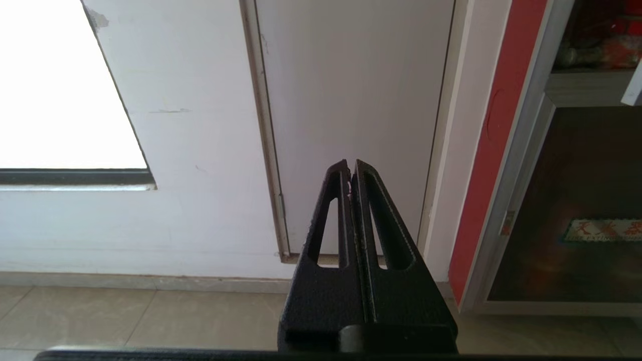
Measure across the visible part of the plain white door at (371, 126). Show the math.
True size ≈ 50.5 cm
Endpoints: (273, 126), (435, 126)
Size in pixels = 435 - 273 = 162 px
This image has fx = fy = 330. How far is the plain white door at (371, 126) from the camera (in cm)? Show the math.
Distance from the camera = focal length × true size / size in pixels = 330 × 50.5 / 162 = 102.9 cm
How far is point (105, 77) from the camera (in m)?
1.054
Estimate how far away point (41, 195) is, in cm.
127.4
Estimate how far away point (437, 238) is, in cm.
121.1
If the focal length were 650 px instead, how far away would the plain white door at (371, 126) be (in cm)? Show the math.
Distance from the camera = focal length × true size / size in pixels = 650 × 50.5 / 162 = 202.6 cm
